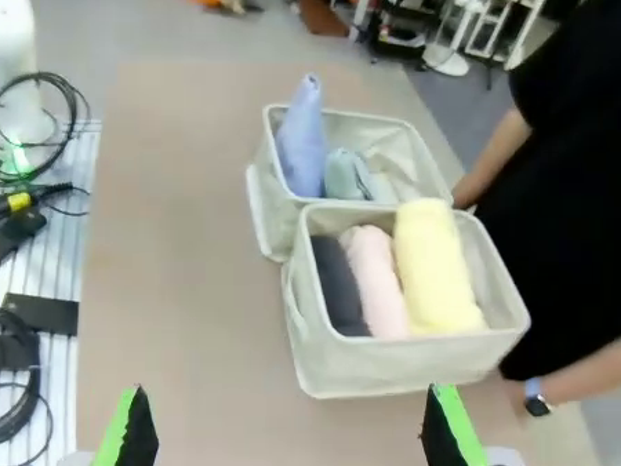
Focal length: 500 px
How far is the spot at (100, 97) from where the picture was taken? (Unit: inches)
Estimated at 90 in.
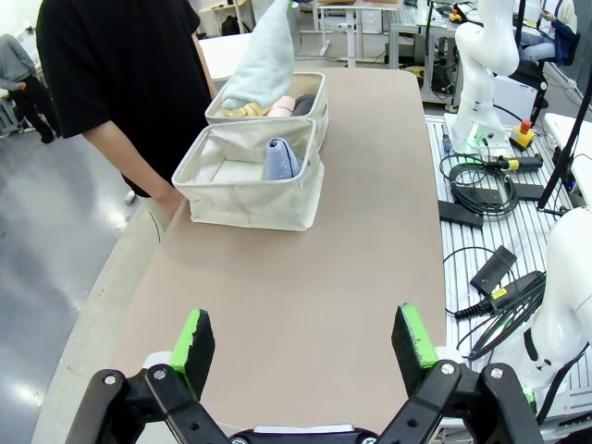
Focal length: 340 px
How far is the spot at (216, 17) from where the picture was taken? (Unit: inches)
Estimated at 151 in.
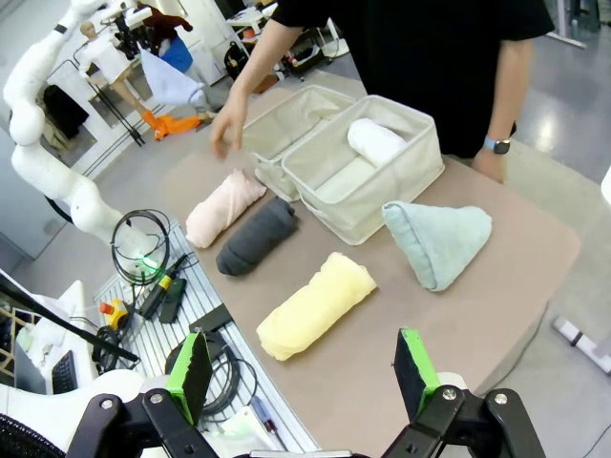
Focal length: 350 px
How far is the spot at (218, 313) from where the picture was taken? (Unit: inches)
Estimated at 36 in.
